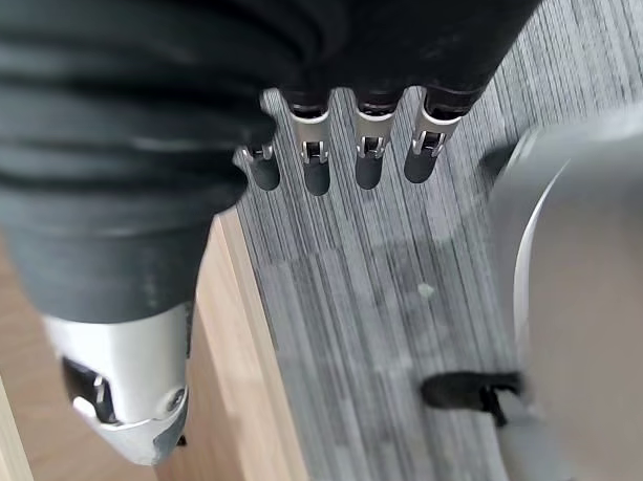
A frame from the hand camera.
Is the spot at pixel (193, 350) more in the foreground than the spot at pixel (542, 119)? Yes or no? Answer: No
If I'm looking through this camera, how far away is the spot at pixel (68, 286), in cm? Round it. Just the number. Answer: 5
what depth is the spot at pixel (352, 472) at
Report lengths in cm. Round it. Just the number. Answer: 63
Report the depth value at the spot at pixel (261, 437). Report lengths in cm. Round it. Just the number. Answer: 61
